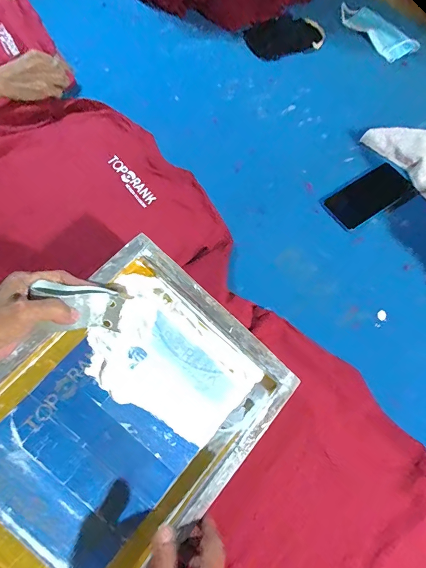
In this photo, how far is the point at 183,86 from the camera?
741 millimetres

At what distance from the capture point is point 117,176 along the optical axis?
65.1 cm

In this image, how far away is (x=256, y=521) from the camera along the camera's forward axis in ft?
1.433

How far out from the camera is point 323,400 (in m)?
0.489

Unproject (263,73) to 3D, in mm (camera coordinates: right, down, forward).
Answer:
(110, -460, 766)

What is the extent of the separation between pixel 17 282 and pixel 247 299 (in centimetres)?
32.0

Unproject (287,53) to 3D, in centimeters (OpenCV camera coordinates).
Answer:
(17.0, -52.3, 79.6)

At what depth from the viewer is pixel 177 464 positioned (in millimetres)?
447

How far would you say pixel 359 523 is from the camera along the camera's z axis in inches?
17.08

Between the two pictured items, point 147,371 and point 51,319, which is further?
point 147,371

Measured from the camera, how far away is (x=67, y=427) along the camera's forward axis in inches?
17.13

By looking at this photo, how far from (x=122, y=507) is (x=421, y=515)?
368 mm

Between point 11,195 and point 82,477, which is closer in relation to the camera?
point 82,477

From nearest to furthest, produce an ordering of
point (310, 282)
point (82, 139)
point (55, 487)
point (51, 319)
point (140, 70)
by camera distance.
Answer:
point (51, 319)
point (55, 487)
point (310, 282)
point (82, 139)
point (140, 70)

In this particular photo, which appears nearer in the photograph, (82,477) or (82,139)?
(82,477)

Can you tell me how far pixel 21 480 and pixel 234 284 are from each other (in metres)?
0.375

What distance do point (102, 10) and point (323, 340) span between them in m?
0.962

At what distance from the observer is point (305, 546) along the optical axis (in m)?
0.424

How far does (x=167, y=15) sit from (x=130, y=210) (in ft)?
1.896

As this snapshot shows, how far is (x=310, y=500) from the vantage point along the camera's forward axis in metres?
0.447

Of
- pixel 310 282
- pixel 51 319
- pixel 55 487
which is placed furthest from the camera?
pixel 310 282

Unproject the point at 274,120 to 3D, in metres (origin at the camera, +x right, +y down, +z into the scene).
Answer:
(0.125, -0.332, 0.715)

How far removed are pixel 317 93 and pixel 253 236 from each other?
0.392 meters
